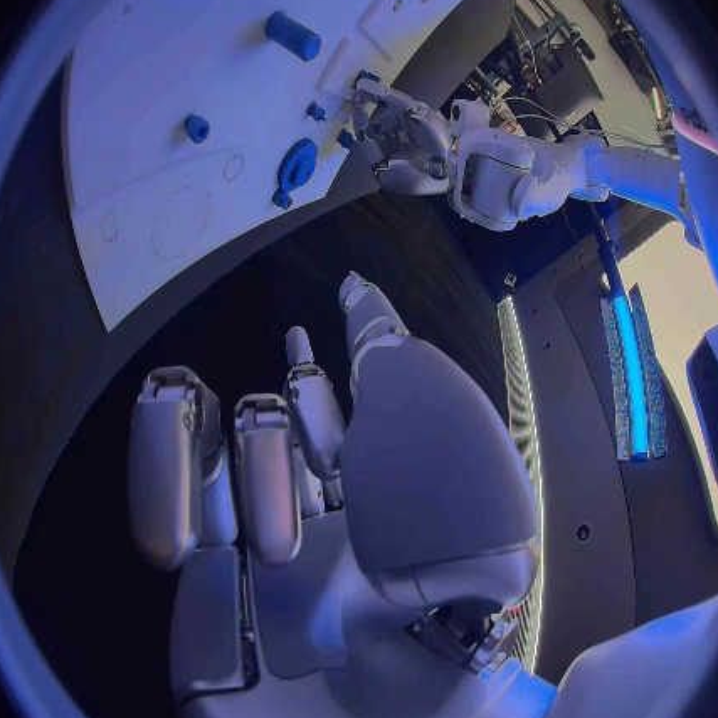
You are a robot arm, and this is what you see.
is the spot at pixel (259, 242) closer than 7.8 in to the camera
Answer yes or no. no
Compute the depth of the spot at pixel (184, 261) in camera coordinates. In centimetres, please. about 19.0 cm
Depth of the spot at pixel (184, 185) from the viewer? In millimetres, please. about 131 mm
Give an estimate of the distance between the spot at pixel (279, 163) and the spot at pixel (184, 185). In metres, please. about 0.128 m
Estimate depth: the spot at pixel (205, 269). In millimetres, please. about 265 mm
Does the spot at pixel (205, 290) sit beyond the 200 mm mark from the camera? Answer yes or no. yes
